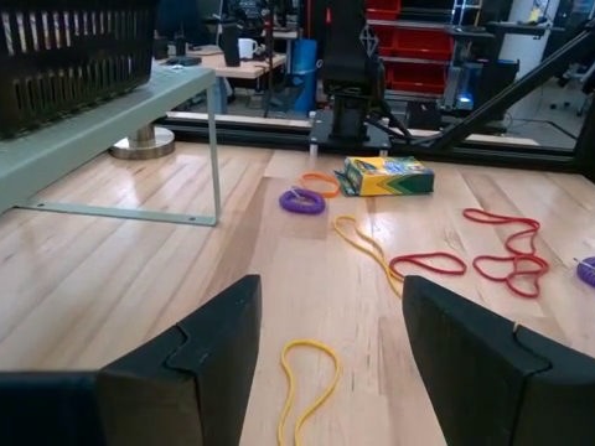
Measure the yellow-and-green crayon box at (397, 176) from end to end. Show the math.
Actual size ≈ 10.9 cm
Edges: (345, 176), (433, 176)
Apparent size = 433 - 345 = 88 px
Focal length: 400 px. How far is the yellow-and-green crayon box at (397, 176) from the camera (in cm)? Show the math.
Distance from the camera = focal length × actual size / apparent size = 400 × 10.9 / 88 = 49.5 cm
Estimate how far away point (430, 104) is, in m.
3.437
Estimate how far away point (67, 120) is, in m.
0.191
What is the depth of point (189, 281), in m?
0.332
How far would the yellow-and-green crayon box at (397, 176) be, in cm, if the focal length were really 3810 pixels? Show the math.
Distance from the camera = focal length × actual size / apparent size = 3810 × 10.9 / 88 = 471.9 cm
